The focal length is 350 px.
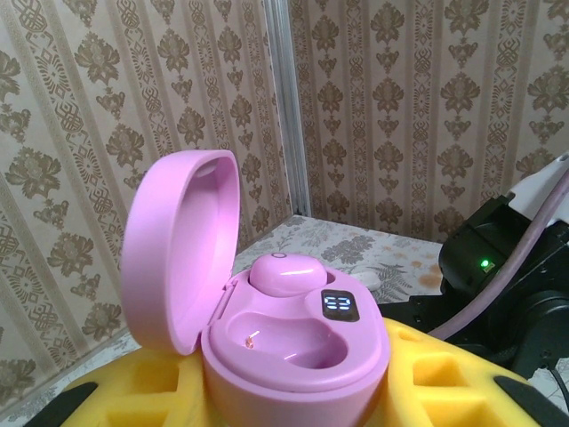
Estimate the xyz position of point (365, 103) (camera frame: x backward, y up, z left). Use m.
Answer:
(-0.764, 0.244, -0.173)

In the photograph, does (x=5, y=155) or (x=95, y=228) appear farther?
(x=95, y=228)

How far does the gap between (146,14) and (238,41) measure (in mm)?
213

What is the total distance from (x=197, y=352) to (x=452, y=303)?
233mm

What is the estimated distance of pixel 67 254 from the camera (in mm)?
538

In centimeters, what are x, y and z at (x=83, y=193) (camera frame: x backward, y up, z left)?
(-54.3, 3.3, 32.3)

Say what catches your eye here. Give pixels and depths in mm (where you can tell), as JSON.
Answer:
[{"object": "lid", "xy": [178, 239]}, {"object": "pink charging case", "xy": [302, 342], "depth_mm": 75}]

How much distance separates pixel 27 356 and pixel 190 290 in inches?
23.75

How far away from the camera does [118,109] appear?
565mm

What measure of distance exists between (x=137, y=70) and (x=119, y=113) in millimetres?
80

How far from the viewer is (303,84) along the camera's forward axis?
83.8 cm

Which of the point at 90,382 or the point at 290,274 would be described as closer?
the point at 90,382

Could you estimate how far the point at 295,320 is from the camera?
7.8cm

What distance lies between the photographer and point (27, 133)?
1.556 ft

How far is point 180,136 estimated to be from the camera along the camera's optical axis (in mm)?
666

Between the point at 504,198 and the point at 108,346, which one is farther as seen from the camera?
the point at 108,346

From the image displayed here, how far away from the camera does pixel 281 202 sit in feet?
3.119

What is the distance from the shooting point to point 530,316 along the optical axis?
0.616 ft
